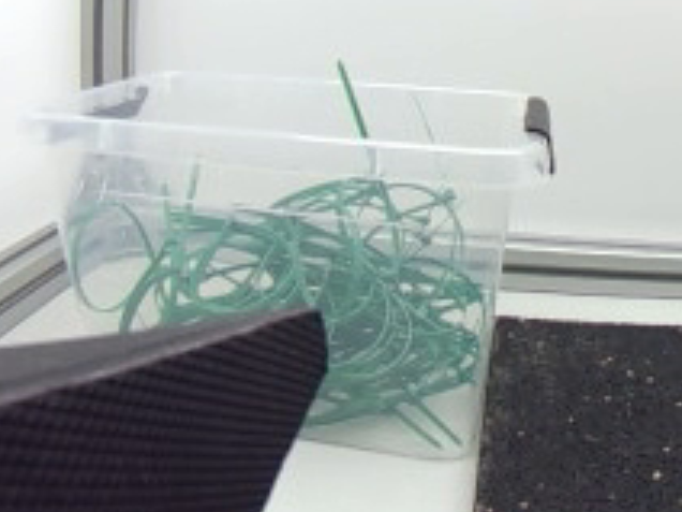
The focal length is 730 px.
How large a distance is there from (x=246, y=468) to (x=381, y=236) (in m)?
0.25

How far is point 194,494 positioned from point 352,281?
27.3cm

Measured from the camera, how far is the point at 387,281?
0.35 metres

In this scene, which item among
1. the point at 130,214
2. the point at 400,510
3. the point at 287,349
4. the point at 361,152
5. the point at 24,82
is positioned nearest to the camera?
the point at 287,349

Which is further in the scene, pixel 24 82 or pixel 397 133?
pixel 24 82

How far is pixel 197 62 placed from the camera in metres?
0.65

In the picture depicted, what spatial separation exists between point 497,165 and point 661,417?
195mm

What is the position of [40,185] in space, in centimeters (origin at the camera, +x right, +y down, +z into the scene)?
(-26.4, -5.0, 59.6)

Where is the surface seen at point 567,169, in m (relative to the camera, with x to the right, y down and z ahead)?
(0.193, -0.073, 0.600)

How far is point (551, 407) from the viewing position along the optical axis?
40.7cm

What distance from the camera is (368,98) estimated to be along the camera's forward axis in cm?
47.9

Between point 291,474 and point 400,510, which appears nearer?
point 400,510

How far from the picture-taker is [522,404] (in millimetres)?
412

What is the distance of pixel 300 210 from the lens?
0.34 meters

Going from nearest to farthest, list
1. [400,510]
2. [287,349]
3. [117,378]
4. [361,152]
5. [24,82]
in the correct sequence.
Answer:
[117,378], [287,349], [361,152], [400,510], [24,82]

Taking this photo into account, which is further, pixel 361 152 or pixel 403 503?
pixel 403 503

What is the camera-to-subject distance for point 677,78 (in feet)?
1.80

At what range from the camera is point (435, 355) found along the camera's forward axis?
1.180ft

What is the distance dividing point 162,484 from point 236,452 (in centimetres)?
1.4

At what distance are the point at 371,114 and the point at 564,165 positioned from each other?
0.21 meters

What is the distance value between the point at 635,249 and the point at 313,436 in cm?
33.2

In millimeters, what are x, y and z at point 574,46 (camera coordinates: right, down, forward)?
(190, -173, 562)

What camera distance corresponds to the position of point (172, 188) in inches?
14.07
